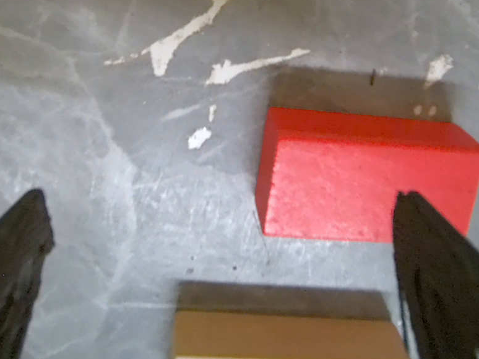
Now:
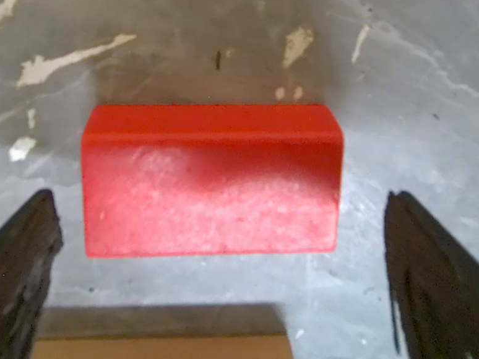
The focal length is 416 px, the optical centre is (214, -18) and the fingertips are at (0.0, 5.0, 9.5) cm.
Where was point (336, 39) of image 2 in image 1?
[469, 69]
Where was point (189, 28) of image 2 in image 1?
[354, 48]
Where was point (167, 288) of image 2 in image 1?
[299, 271]
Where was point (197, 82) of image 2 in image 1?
[352, 94]
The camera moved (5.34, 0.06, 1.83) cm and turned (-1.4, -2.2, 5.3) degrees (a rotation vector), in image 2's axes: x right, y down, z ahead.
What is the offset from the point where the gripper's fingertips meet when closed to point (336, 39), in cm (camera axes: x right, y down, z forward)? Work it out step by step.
Same point in image 1: (469, 69)
Lens distortion: small
With the camera's turn undone = (469, 69) rotated by (1.4, 2.2, -5.3) degrees = (497, 35)
Shift in x = 497 - 336 = 161 px
Pixels from centre = 497 - 214 = 283 px
Depth = (focal length * move right - pixels from centre * move ahead) / shift = (416 * 5.34 - 283 * 1.83) / 161 = (2221.44 - 517.89) / 161 = 1703.55 / 161 = 10.6 cm
Right of the camera = (x - centre x) * depth / focal length = (336 - 214) * 10.6 / 416 = 3.1 cm
Down from the camera = (y - centre y) * depth / focal length = (39 - (-18)) * 10.6 / 416 = 1.5 cm
From the fingertips = (right, down, depth) - fingertips = (3.1, 1.5, 10.6) - (0.0, 5.0, 9.5) = (3.1, -3.5, 1.1) cm
Is that point where the fingertips would close? no
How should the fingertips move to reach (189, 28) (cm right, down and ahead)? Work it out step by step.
Same point in image 1: (354, 48)
Lens distortion: small
With the camera's turn undone = (354, 48) rotated by (1.4, 2.2, -5.3) degrees = (377, 24)
Shift in x = 377 - 189 = 188 px
Pixels from centre = 377 - 214 = 163 px
Depth = (focal length * move right - pixels from centre * move ahead) / shift = (416 * 5.34 - 163 * 1.83) / 188 = (2221.44 - 298.29) / 188 = 1923.15 / 188 = 10.2 cm
Right of the camera = (x - centre x) * depth / focal length = (189 - 214) * 10.2 / 416 = -0.6 cm
Down from the camera = (y - centre y) * depth / focal length = (28 - (-18)) * 10.2 / 416 = 1.1 cm
From the fingertips = (right, down, depth) - fingertips = (-0.6, 1.1, 10.2) - (0.0, 5.0, 9.5) = (-0.6, -3.9, 0.7) cm
Is that point where the fingertips would close? no
